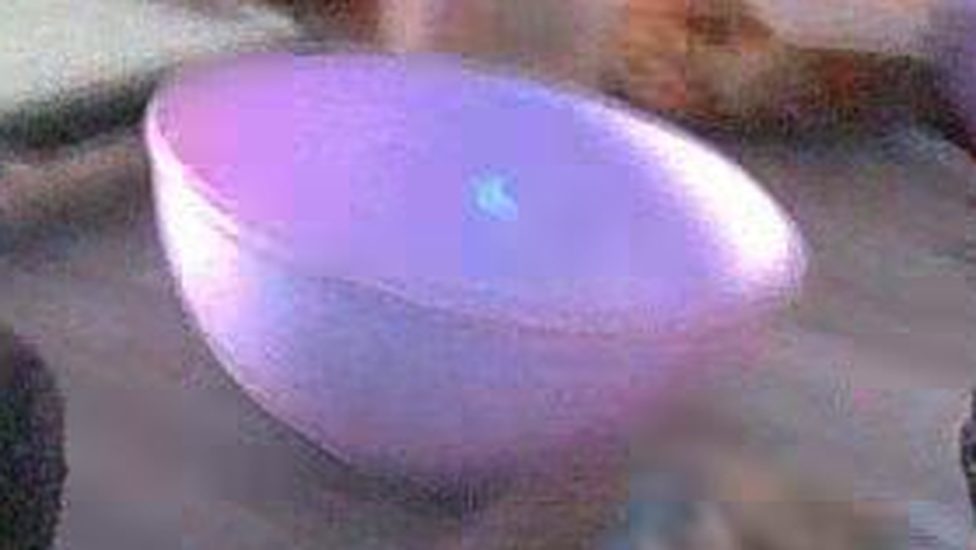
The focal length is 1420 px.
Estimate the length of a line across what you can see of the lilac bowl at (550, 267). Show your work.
True size ≈ 12.5 cm
Opposite edges: (169, 267), (806, 267)
Size in pixels = 806 - 169 = 637 px
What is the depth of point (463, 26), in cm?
46.3
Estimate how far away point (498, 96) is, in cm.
35.5
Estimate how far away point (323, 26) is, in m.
0.586
